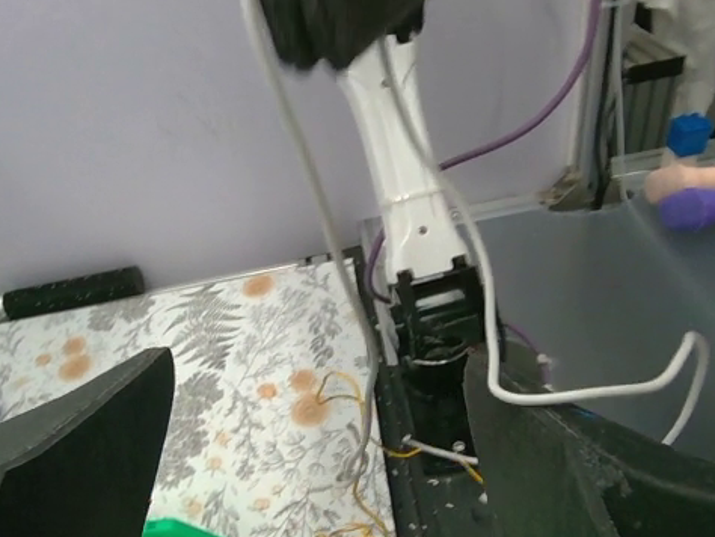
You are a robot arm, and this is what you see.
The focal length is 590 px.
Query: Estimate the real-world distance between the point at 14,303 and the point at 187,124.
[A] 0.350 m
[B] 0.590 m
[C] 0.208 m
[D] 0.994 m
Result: A
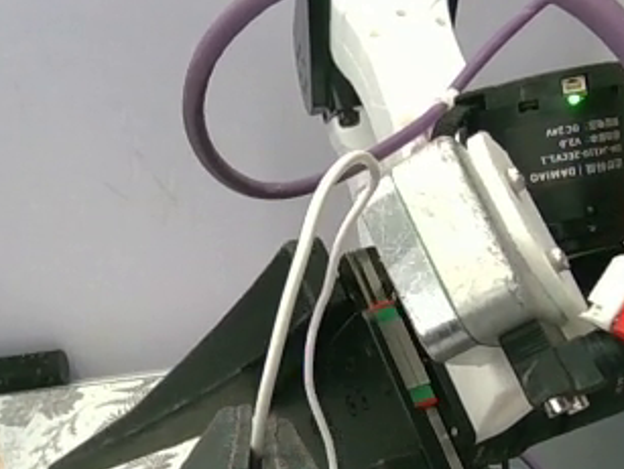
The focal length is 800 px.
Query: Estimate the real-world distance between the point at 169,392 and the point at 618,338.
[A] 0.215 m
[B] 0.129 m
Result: B
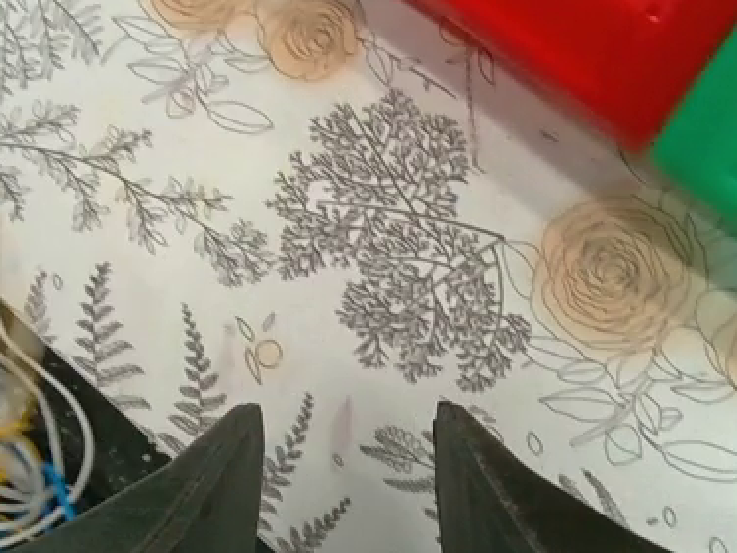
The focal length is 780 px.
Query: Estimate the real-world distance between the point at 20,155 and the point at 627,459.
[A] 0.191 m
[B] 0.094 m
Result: A
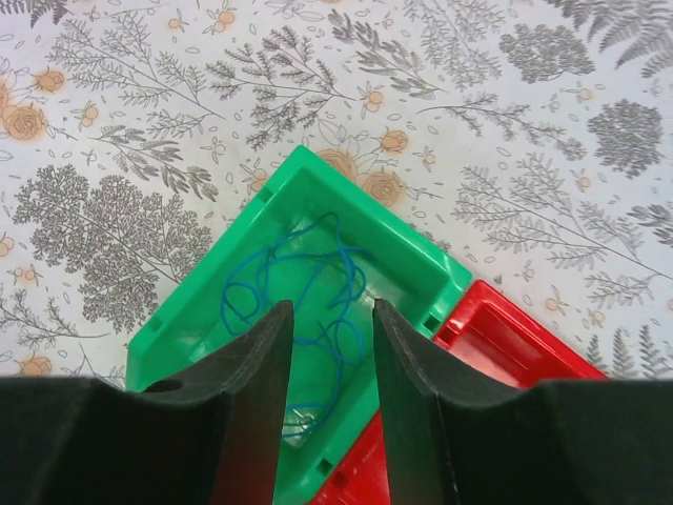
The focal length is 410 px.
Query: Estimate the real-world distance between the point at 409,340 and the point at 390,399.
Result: 0.016 m
